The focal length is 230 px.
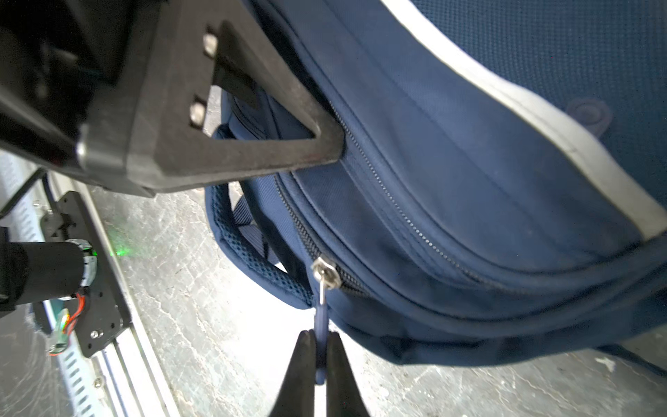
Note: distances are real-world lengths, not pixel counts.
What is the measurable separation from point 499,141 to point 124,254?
38.7 centimetres

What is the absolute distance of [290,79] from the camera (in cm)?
9.3

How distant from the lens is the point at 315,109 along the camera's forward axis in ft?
0.326

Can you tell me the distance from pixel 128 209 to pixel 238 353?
22.4cm

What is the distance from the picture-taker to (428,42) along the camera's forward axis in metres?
0.097

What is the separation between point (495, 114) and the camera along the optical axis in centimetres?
8.4

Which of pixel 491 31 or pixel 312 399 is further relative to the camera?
pixel 491 31

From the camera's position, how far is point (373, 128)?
0.310 ft

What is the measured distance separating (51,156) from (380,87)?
0.110 meters

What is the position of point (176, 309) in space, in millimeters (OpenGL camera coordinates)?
(-169, -108, -268)

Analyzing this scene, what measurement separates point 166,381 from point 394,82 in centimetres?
34.7

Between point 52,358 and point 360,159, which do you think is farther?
point 52,358

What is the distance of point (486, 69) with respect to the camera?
0.088m

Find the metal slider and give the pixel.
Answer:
[324, 276]

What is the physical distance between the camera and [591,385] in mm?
176

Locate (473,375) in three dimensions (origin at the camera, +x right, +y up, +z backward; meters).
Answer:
(0.125, -0.130, -0.194)

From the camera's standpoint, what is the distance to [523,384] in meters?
0.186

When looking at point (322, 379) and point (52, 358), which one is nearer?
point (322, 379)
